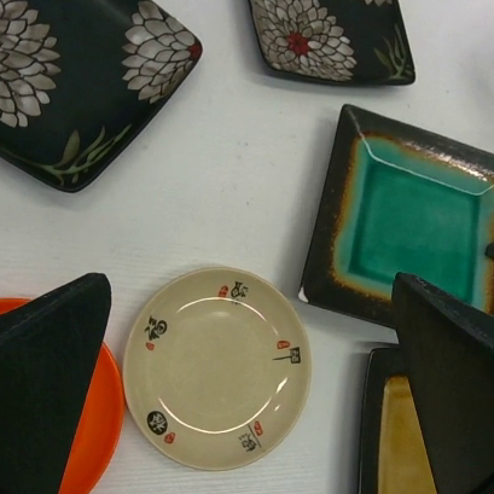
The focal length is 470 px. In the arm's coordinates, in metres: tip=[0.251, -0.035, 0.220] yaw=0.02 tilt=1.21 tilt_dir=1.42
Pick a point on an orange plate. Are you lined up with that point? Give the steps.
Orange plate: pixel (92, 442)
Going straight down, the gripper lands at: (139, 332)
Gap right in the picture ≈ -0.026 m
Gap up in the picture ≈ -0.074 m
Picture right, in the arm's axes = (cos(yaw), sin(yaw)) = (cos(0.02), sin(0.02)) = (1.000, 0.020)
Picture up, in the arm's axes = (-sin(yaw), cos(yaw)) = (-0.020, 1.000)
Move = gap right × picture right + gap up × picture up = -0.026 × (1.000, 0.020) + (-0.074) × (-0.020, 1.000) = (-0.025, -0.075) m
Goal = tip + move = (0.251, -0.035) + (-0.025, -0.075) = (0.226, -0.110) m
Length of the move = √((-0.025)² + (-0.075)²) = 0.079 m
Lined up (within 0.02 m)? 0.079 ≥ 0.02, so no
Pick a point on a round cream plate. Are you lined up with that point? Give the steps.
Round cream plate: pixel (219, 366)
Going straight down, the gripper lands at: (139, 332)
Gap right in the picture ≈ 0.064 m
Gap up in the picture ≈ -0.024 m
Picture right, in the arm's axes = (cos(yaw), sin(yaw)) = (cos(0.02), sin(0.02)) = (1.000, 0.020)
Picture up, in the arm's axes = (-sin(yaw), cos(yaw)) = (-0.020, 1.000)
Move = gap right × picture right + gap up × picture up = 0.064 × (1.000, 0.020) + (-0.024) × (-0.020, 1.000) = (0.064, -0.023) m
Goal = tip + move = (0.251, -0.035) + (0.064, -0.023) = (0.315, -0.058) m
Length of the move = √(0.064² + (-0.023)²) = 0.068 m
Lined up (within 0.02 m)? 0.068 ≥ 0.02, so no
